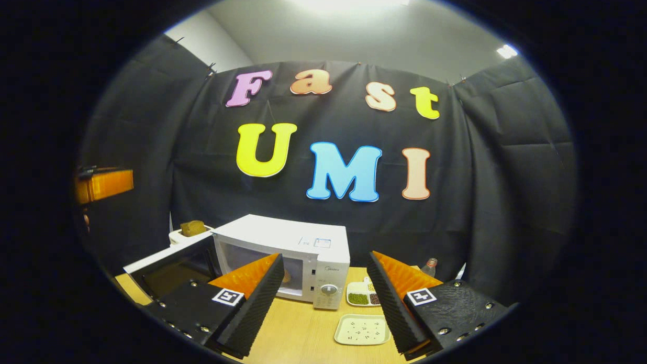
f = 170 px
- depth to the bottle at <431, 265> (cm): 36.1
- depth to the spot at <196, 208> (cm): 73.1
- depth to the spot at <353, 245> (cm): 74.4
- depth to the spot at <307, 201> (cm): 76.8
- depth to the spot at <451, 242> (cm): 66.2
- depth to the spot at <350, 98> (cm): 79.1
